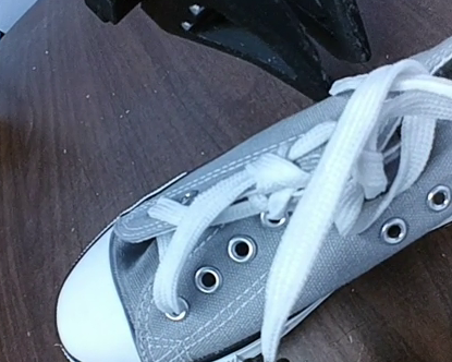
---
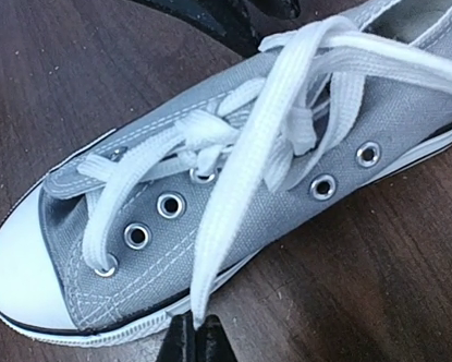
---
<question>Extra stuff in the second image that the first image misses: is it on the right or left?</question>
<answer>Right</answer>
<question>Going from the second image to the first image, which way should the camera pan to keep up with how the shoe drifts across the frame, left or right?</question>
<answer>Right</answer>
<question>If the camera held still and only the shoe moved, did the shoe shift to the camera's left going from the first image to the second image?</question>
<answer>Yes</answer>
